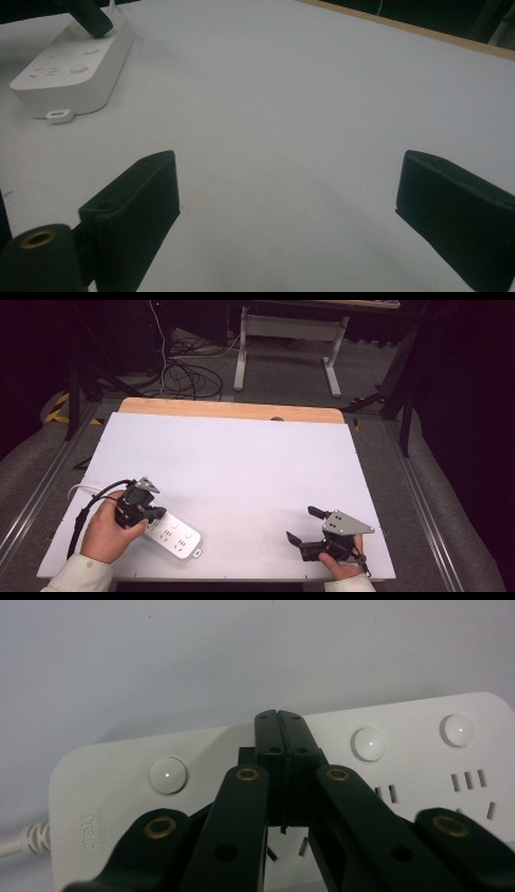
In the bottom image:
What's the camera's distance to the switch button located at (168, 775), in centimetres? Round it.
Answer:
11
